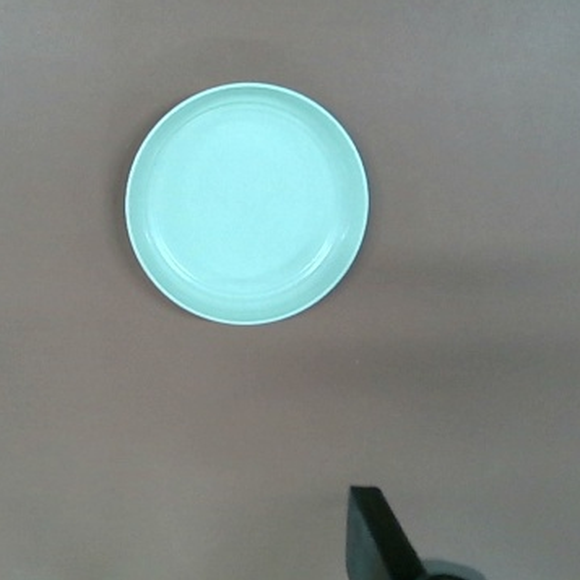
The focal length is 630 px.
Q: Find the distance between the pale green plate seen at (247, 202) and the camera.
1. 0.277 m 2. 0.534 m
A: 2. 0.534 m
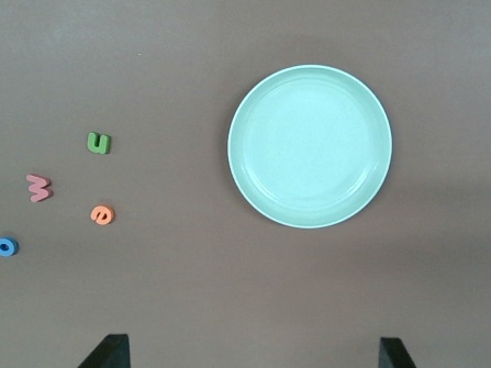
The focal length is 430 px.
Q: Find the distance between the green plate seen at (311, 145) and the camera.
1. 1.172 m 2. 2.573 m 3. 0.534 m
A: 3. 0.534 m
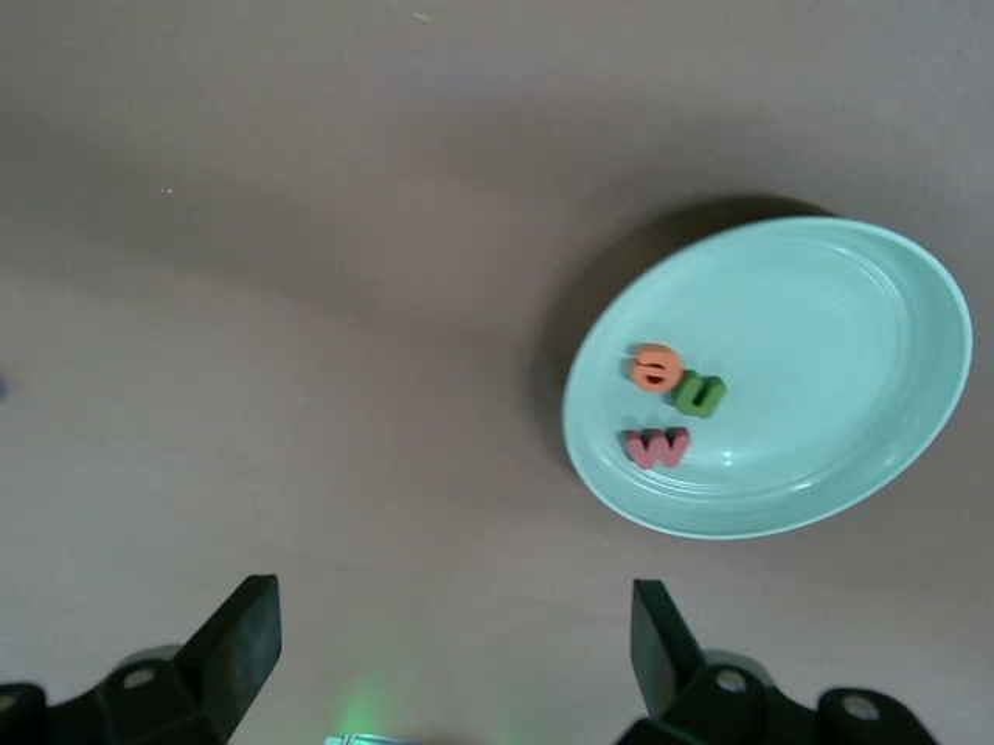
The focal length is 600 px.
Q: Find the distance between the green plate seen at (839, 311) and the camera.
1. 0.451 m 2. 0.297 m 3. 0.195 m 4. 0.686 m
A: 2. 0.297 m
